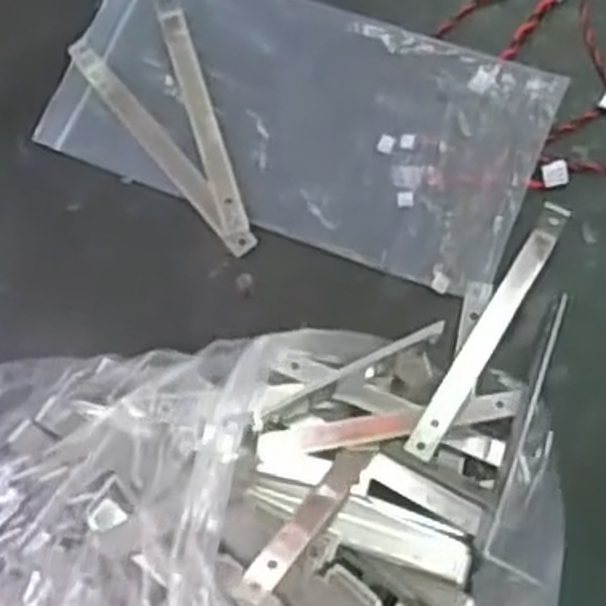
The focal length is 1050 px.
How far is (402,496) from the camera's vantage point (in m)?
0.544

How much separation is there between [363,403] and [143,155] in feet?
0.706

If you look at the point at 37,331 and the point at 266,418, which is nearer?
the point at 266,418

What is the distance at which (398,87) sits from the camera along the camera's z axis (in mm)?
654

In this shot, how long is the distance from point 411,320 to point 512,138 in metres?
0.127

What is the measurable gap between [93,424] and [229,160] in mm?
201

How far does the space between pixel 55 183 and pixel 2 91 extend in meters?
0.075

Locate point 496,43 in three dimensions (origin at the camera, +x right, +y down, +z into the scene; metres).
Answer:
(0.123, -0.165, 0.653)

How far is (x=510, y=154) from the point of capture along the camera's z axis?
0.620 m

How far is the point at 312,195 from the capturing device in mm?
637

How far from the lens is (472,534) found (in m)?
0.534

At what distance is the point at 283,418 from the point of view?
0.565m

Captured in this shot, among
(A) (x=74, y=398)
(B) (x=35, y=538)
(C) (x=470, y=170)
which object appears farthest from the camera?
(C) (x=470, y=170)

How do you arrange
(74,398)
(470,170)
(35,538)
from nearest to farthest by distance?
(35,538) → (74,398) → (470,170)

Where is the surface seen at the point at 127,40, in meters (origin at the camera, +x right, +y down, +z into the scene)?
(-0.114, -0.170, 0.680)

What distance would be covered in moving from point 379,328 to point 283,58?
191 mm

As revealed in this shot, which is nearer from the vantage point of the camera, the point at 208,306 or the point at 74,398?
the point at 74,398

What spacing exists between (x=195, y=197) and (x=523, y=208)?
199 mm

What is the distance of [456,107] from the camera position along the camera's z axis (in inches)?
25.10

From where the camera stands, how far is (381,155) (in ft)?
2.093

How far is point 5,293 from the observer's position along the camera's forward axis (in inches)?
25.38

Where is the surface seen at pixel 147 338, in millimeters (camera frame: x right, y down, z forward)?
(-91, 20, 625)
